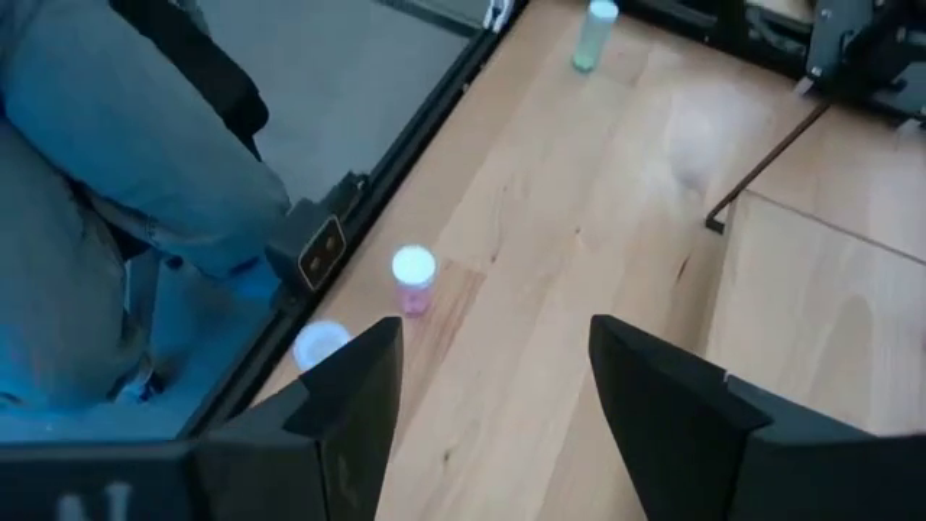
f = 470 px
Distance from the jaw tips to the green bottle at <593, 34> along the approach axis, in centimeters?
38.7 cm.
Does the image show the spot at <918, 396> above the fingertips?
No.
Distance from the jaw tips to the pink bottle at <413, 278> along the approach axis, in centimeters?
16.6 cm.
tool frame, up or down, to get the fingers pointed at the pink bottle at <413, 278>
Down.
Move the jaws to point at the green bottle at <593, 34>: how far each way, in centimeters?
Right: 11.3 cm, then up: 9.9 cm.
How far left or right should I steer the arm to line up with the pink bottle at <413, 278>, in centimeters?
Left: 4.0 cm.
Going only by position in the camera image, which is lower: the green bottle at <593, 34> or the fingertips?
The fingertips.
